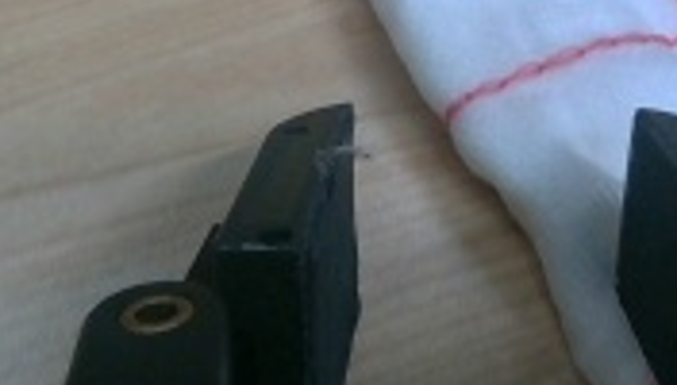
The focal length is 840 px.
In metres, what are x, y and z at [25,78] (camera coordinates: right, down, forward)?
(-0.042, -0.015, 0.115)

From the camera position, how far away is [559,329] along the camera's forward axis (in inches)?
4.22

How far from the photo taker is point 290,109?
11.8 centimetres

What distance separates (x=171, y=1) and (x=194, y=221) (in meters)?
0.04

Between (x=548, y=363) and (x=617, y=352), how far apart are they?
11 mm

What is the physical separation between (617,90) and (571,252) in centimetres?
2.1

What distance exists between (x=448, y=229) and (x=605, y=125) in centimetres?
2.7

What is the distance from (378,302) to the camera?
0.352 feet

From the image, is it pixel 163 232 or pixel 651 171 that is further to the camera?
pixel 163 232

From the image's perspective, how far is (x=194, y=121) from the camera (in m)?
0.12

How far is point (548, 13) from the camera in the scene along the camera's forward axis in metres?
0.11

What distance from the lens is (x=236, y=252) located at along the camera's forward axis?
0.07 m

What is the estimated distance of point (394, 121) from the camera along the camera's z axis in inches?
4.70

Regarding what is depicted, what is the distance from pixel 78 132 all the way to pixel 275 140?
0.04m

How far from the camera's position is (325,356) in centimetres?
7.6

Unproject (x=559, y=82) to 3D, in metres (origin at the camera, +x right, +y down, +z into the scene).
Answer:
(0.027, -0.013, 0.098)

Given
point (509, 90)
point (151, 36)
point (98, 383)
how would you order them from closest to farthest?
point (98, 383) < point (509, 90) < point (151, 36)

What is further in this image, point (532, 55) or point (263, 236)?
point (532, 55)

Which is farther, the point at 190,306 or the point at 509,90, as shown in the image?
the point at 509,90

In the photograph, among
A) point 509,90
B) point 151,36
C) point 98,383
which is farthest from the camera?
point 151,36

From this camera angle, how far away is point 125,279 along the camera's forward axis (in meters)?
0.10

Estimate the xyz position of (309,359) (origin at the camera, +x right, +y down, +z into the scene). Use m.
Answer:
(-0.002, 0.014, 0.072)
